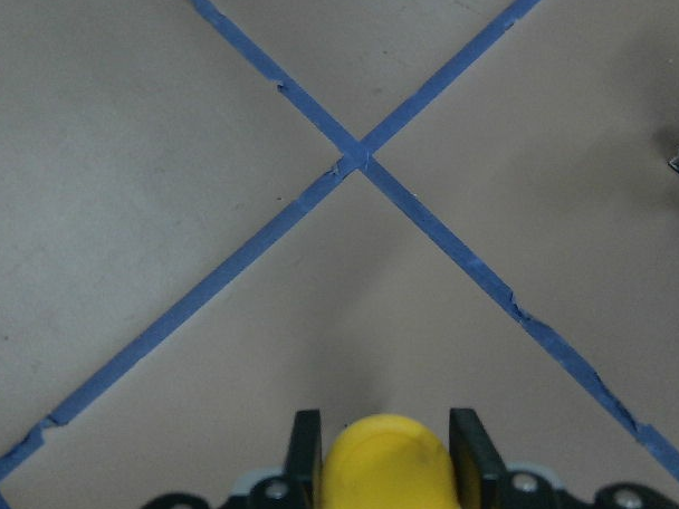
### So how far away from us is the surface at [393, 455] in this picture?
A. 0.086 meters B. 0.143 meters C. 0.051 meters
B

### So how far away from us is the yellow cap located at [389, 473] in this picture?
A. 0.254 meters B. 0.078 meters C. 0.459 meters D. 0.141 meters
D

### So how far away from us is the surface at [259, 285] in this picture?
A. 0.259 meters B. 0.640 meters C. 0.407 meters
A

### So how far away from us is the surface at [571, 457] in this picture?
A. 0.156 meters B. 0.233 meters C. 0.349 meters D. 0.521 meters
B

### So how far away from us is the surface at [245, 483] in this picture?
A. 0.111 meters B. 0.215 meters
B

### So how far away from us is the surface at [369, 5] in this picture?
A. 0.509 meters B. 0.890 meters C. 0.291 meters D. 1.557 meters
C

